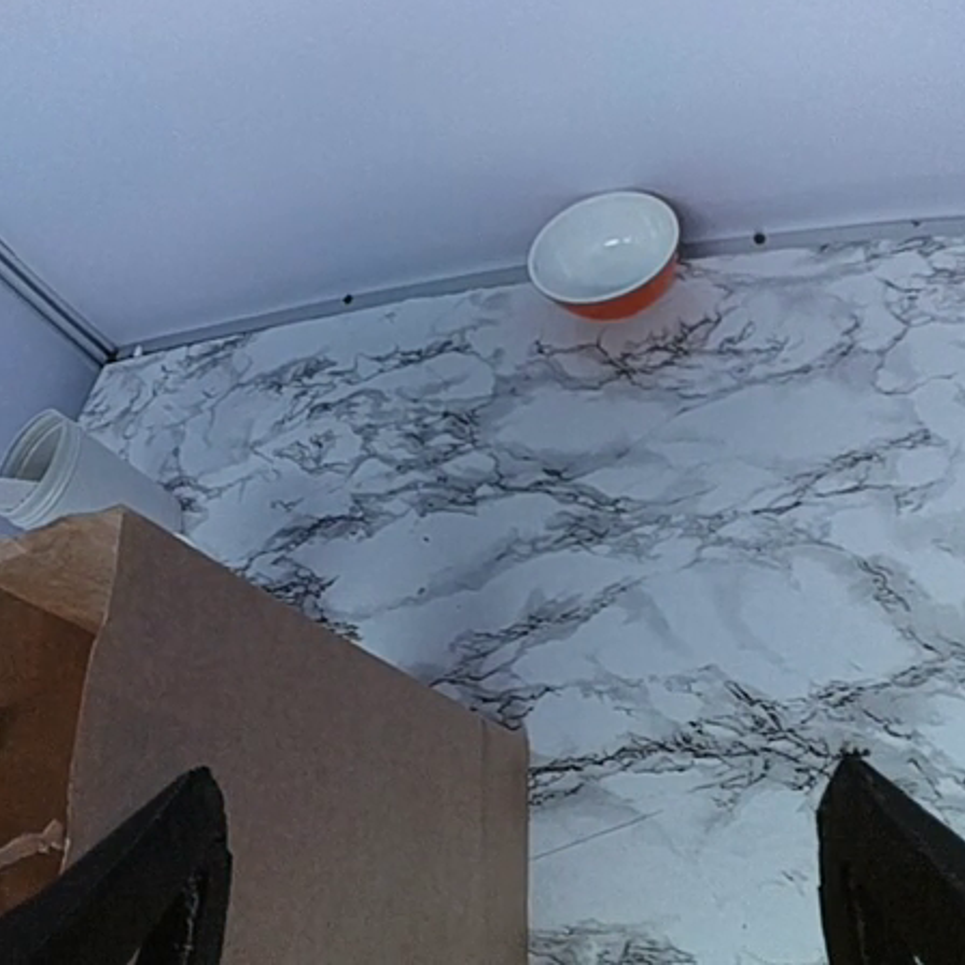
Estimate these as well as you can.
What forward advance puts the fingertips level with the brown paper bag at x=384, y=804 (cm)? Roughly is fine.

11

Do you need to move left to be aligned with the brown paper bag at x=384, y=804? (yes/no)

Yes

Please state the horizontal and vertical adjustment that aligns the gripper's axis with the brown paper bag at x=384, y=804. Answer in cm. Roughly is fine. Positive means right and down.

[-5, 15]

